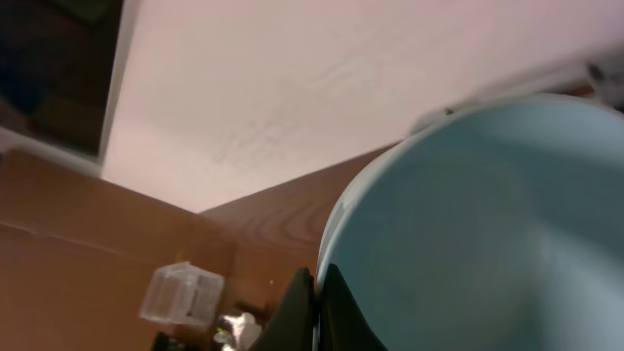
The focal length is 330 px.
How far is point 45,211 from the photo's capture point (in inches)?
39.39

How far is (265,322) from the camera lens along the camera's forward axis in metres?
0.550

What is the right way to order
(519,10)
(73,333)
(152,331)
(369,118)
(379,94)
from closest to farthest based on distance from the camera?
(519,10) < (379,94) < (369,118) < (73,333) < (152,331)

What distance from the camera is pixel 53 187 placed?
3.368 feet

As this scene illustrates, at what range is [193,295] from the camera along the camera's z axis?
0.707 meters

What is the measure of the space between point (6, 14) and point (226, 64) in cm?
110.1

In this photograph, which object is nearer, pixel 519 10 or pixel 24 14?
pixel 519 10

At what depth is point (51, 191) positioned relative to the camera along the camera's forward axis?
1.021m

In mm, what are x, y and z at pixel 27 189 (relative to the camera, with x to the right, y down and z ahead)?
(-887, 44, 988)

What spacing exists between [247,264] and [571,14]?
2.131 feet

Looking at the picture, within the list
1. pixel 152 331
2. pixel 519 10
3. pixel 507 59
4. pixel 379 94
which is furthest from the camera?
pixel 152 331

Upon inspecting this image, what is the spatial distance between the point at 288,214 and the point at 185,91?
296mm

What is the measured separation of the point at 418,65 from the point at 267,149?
322 millimetres

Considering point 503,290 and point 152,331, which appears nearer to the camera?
point 503,290

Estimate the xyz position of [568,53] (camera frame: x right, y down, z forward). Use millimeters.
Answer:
(206, -98, 260)

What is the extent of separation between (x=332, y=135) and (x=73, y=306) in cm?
102.5

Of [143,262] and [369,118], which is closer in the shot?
[369,118]

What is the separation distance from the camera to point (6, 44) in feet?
3.379

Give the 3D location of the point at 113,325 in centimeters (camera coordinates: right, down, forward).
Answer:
(-63.5, 48.0, 102.2)

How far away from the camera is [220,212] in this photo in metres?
1.015

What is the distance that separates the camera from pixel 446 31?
0.269 meters

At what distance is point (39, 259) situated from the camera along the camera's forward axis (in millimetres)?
964

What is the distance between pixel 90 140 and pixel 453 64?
121.5 cm
